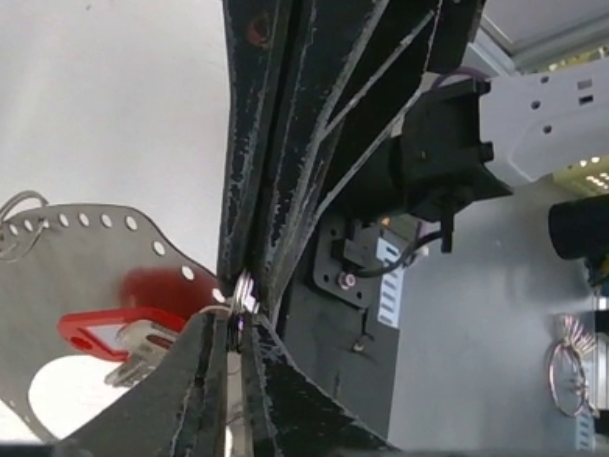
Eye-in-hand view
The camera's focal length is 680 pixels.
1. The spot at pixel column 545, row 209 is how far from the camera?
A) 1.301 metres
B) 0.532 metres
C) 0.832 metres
C
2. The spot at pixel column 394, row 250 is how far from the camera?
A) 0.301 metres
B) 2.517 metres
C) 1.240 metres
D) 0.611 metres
D
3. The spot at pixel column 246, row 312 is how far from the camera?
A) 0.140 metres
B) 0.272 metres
A
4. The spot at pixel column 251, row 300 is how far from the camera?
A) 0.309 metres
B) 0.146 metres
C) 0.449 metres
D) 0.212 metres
B
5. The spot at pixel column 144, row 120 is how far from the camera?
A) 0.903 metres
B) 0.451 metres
B
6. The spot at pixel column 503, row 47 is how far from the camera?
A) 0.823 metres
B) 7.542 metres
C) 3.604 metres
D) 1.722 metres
A
